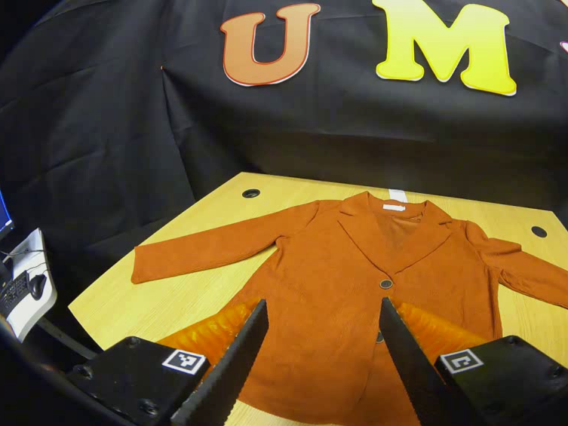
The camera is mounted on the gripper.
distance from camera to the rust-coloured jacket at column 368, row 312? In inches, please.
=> About 12.1 in from the camera.
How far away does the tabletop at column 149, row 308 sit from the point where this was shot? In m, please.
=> The camera is 0.353 m from the tabletop at column 149, row 308.
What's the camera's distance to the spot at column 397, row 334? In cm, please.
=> I'd say 9.7 cm.
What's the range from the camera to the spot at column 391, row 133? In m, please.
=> About 0.514 m from the camera.
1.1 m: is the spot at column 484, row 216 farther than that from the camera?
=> no
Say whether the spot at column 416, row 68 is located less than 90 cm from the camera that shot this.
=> yes
